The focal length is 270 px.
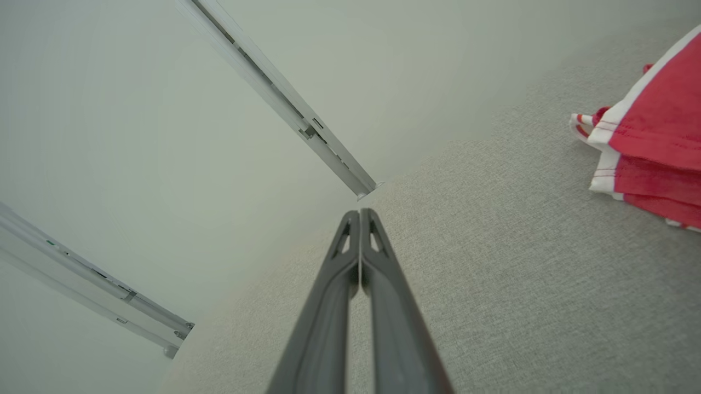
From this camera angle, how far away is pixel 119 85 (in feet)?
2.334

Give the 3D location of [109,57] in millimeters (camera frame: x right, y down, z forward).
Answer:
(-630, -364, 678)

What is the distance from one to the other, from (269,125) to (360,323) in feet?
2.069

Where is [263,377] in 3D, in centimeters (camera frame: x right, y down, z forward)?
(-10.3, 21.6, 31.7)

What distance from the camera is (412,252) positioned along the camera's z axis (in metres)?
0.293

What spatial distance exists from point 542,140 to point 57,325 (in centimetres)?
146.0

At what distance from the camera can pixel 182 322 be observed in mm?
1195

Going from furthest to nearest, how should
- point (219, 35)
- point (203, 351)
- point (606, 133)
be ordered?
1. point (219, 35)
2. point (203, 351)
3. point (606, 133)

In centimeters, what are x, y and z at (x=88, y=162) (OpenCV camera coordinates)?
(-82.7, -10.7, 82.4)

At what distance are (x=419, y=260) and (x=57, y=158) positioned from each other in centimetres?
115.9

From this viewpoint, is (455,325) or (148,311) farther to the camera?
(148,311)

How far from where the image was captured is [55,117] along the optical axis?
2.490ft

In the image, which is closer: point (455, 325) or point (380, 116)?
point (455, 325)

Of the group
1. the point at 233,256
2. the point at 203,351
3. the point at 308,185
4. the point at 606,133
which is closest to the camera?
the point at 606,133

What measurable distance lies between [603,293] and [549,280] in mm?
30

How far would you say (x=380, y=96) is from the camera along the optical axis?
69.6 centimetres

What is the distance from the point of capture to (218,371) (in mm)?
399

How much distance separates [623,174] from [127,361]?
144.1cm

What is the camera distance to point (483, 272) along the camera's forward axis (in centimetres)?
22.3

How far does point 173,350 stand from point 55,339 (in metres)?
0.396

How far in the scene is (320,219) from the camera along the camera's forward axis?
90.0cm

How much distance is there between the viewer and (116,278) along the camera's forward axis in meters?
1.079

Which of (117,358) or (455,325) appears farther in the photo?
(117,358)
